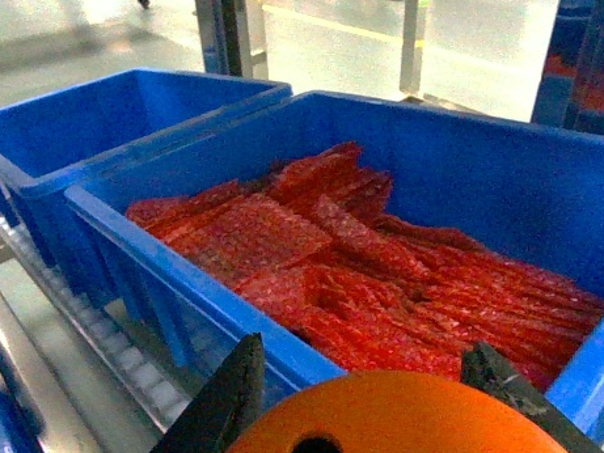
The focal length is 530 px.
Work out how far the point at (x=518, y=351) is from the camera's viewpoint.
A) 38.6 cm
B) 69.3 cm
A
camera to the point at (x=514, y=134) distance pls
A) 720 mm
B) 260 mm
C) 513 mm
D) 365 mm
C
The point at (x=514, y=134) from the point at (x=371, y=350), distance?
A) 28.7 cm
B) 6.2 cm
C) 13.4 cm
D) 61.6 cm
A
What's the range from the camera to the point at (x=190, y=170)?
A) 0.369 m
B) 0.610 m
B
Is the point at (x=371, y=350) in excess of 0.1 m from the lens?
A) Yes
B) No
A
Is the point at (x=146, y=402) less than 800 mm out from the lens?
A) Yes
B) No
A
